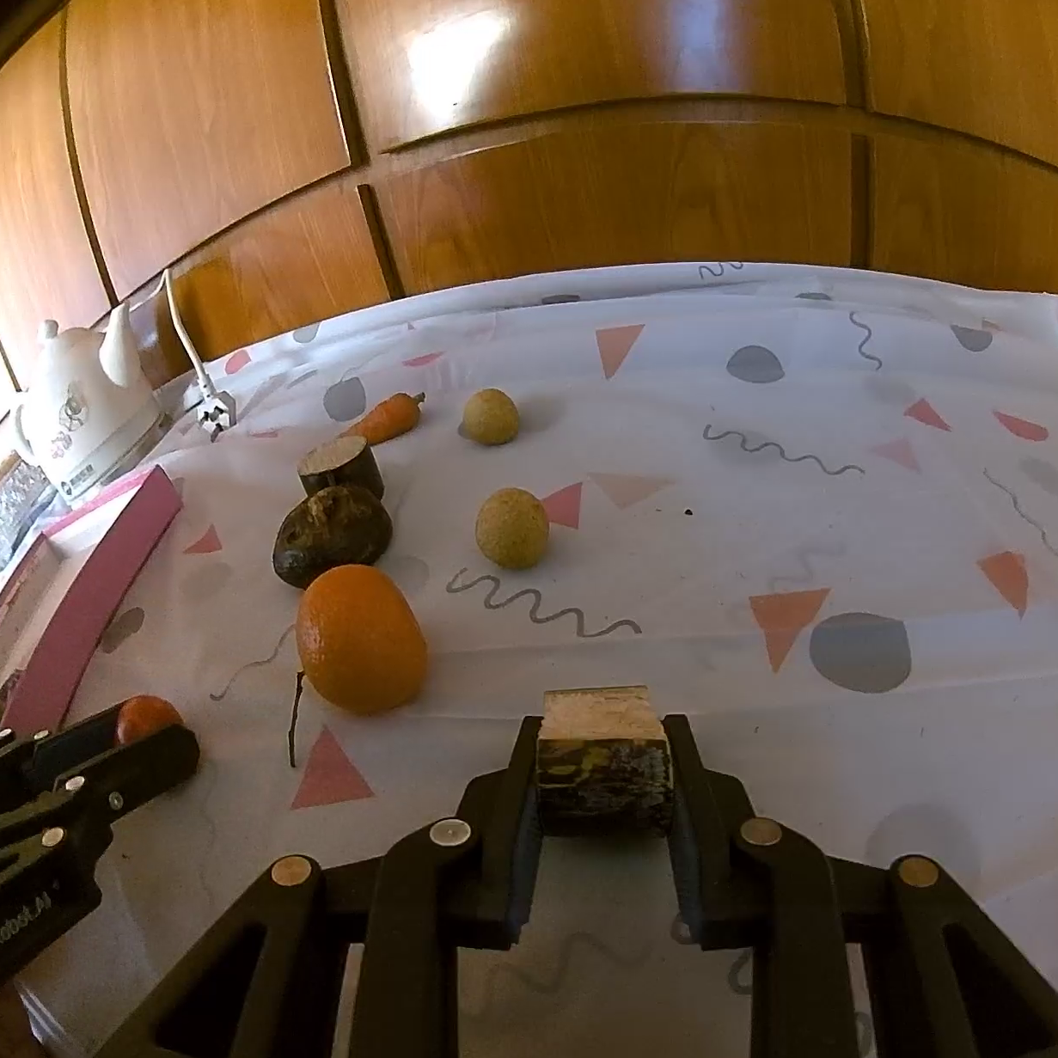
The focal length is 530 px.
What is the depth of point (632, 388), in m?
0.242
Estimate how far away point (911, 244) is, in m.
0.297
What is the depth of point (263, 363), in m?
0.368
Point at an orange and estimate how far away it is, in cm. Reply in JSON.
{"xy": [363, 651], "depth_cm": 11.9}
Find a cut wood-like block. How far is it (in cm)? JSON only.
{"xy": [602, 768], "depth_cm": 9.5}
